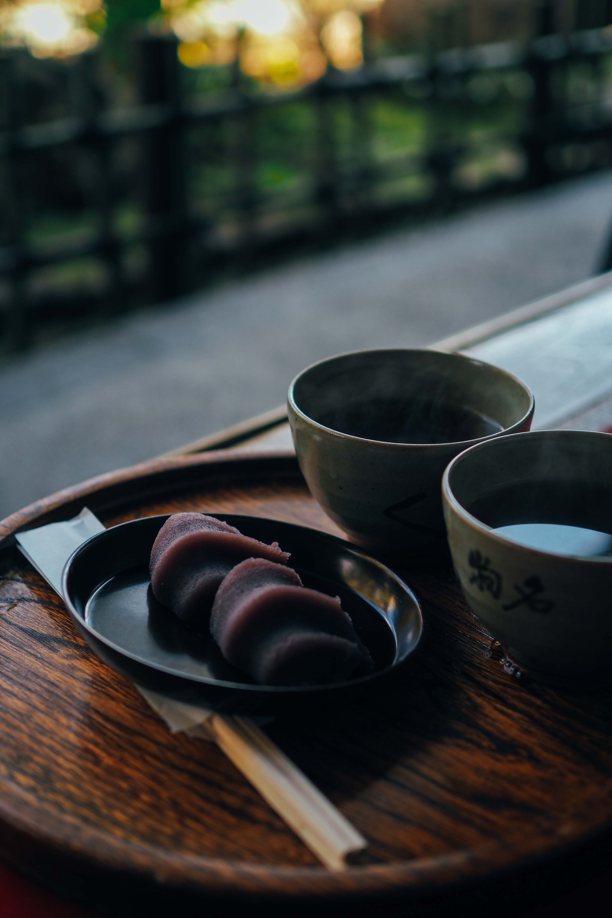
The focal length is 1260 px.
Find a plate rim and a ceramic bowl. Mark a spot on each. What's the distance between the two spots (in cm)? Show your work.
Plate rim: pixel (243, 684), depth ≈ 43.5 cm
Ceramic bowl: pixel (380, 464), depth ≈ 48.8 cm
Offset across the image ≈ 9.1 cm
Depth offset = 48.8 - 43.5 = 5.3 cm
Distance = sqrt(offset across the image^2 + depth offset^2) = sqrt(9.1^2 + 5.3^2) = 10.5 cm
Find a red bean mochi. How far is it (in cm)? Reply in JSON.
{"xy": [283, 628], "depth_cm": 43.8}
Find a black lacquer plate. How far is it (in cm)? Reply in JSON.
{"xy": [194, 654], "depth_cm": 46.1}
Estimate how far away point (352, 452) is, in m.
0.491
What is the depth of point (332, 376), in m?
0.560
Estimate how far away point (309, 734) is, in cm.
43.8
